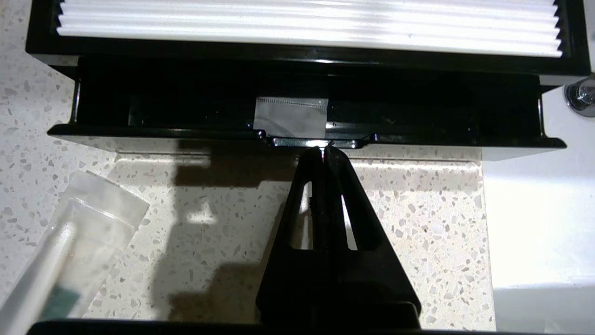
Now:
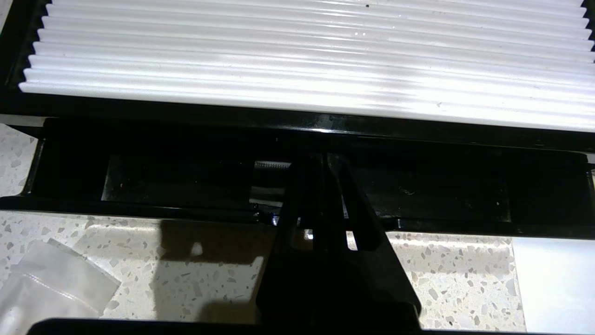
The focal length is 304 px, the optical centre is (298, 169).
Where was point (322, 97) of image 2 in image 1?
[310, 32]
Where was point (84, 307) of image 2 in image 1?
[123, 223]
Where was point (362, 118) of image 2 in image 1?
[344, 49]
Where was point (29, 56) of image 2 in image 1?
[61, 4]
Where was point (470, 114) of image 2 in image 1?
[436, 43]
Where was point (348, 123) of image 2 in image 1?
[332, 53]
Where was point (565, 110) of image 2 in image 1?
[520, 38]
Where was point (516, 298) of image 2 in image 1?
[481, 210]
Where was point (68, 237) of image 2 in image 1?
[101, 169]
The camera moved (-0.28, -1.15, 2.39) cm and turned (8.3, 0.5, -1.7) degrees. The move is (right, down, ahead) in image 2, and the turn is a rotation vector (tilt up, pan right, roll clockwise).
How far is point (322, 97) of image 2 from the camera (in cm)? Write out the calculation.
Same point in image 1: (310, 32)
Lens distortion: small
With the camera's turn undone = (310, 32) rotated by (-8.3, -0.5, 1.7) degrees = (310, 82)
Shift in y = 82 - 97 = -15 px
Pixels from centre = 82 - 169 = -87 px
Depth = (focal length * move down - pixels from centre * move ahead) / shift = (304 * (-1.15) - (-87) * 2.39) / (-15) = (-349.6 - (-207.93)) / (-15) = -141.67 / (-15) = 9.4 cm
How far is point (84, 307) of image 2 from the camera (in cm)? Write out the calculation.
Same point in image 1: (123, 223)
Lens distortion: small
With the camera's turn undone = (123, 223) rotated by (-8.3, -0.5, 1.7) degrees = (111, 265)
Shift in y = 265 - 307 = -42 px
Pixels from centre = 265 - 169 = 96 px
Depth = (focal length * move down - pixels from centre * move ahead) / shift = (304 * (-1.15) - 96 * 2.39) / (-42) = (-349.6 - 229.44) / (-42) = -579.04 / (-42) = 13.8 cm
